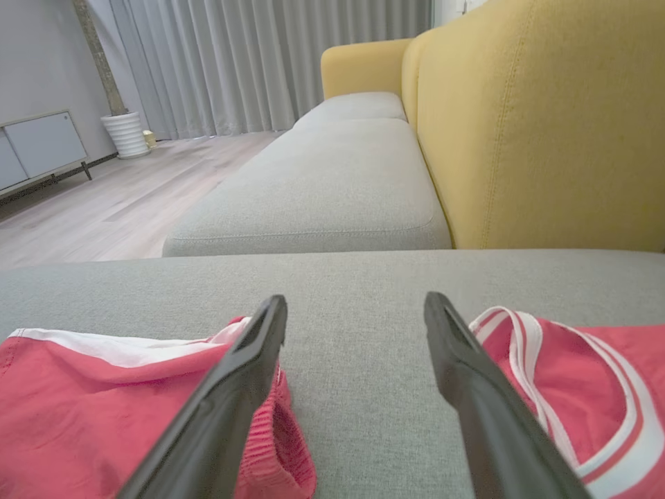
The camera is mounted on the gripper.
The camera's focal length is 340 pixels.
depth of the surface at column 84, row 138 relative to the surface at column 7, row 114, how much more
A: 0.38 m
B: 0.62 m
B
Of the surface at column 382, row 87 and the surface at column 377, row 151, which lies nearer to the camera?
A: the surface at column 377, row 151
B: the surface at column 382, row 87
A
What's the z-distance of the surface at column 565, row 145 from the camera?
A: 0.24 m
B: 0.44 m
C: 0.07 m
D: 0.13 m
B
